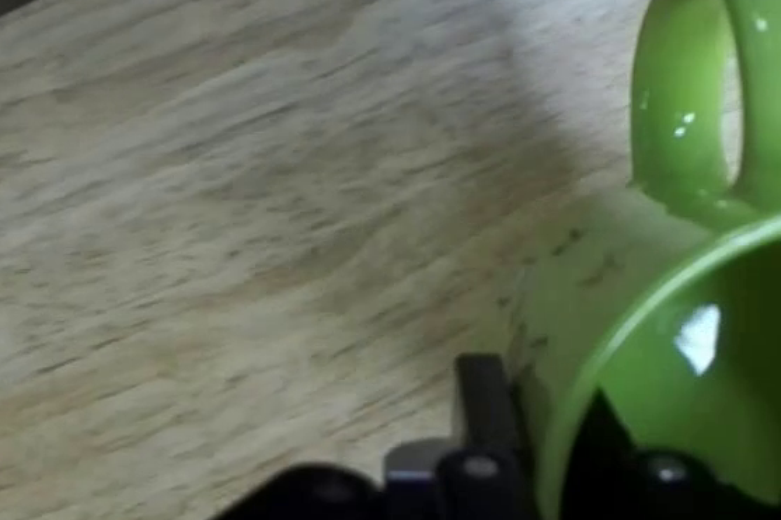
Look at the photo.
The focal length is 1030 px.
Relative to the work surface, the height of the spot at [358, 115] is 0 inches.
